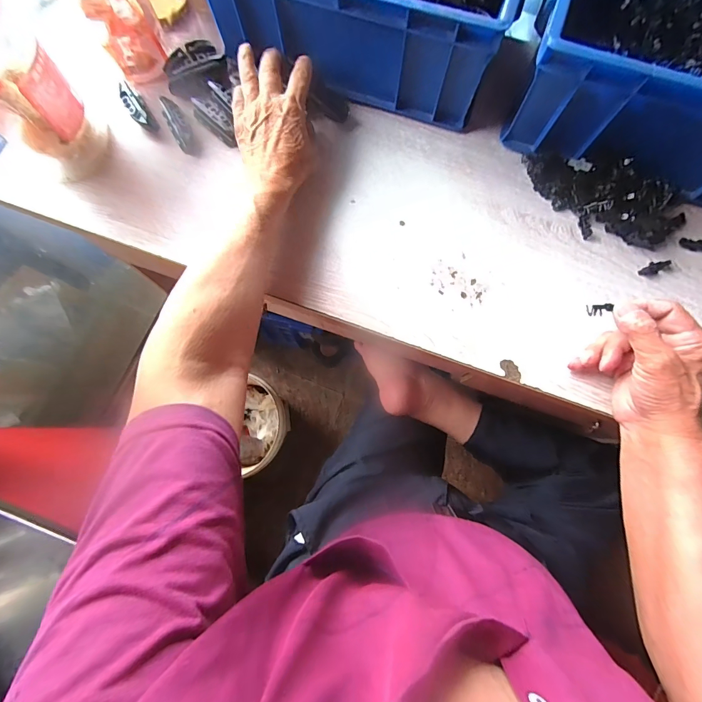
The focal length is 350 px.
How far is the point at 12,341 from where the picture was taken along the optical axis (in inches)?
39.43

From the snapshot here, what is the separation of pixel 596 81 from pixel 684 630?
18.85 inches

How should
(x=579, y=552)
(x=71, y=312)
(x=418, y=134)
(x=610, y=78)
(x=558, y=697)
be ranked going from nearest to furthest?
(x=558, y=697), (x=610, y=78), (x=418, y=134), (x=579, y=552), (x=71, y=312)

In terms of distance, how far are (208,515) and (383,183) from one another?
0.396m

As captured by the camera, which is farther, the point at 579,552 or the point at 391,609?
the point at 579,552

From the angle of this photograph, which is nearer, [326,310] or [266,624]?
[266,624]

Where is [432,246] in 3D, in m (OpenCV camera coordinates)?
(0.096, -0.124, 0.418)

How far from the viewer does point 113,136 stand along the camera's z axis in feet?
1.467

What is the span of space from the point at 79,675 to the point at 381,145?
20.20 inches

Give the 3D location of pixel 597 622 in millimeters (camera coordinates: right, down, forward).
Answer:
(321, 353, 462)

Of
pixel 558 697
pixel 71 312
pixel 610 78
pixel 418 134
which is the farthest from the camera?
pixel 71 312

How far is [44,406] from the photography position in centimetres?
114.7

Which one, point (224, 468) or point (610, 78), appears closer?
point (224, 468)

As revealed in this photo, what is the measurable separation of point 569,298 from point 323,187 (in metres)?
0.317

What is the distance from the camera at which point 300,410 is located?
1135 mm

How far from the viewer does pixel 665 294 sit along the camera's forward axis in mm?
405

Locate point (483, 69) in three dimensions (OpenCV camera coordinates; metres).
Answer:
(0.139, -0.296, 0.372)

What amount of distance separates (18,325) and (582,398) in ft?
4.411

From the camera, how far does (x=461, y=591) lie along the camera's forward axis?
290mm

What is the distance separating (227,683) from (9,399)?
130.1cm

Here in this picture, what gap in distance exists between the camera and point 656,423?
310mm

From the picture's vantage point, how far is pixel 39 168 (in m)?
0.434

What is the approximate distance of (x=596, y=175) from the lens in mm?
411
